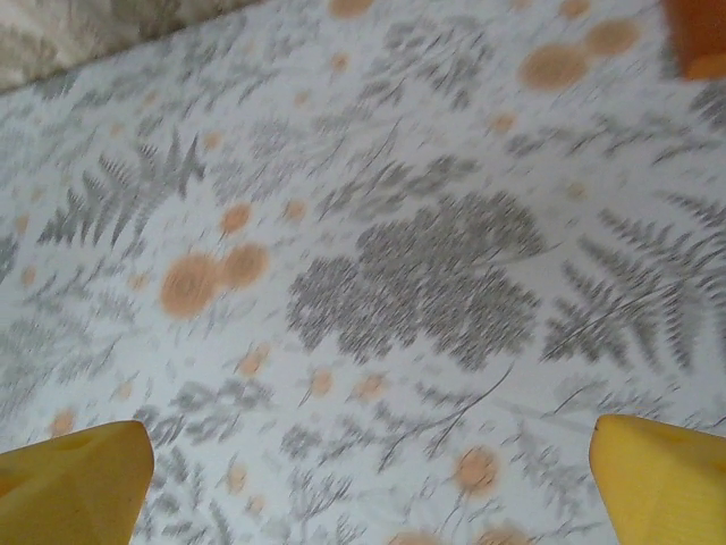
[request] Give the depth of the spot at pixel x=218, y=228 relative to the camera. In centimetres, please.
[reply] About 31.2 cm.
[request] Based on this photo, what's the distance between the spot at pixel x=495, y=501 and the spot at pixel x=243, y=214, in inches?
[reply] About 9.2 in.
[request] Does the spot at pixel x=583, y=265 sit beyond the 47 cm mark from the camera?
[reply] No.
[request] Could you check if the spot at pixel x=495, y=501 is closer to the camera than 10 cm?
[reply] No.
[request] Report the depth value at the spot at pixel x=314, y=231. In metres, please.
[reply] About 0.289 m.
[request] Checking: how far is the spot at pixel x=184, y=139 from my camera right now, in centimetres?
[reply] About 35.8 cm.
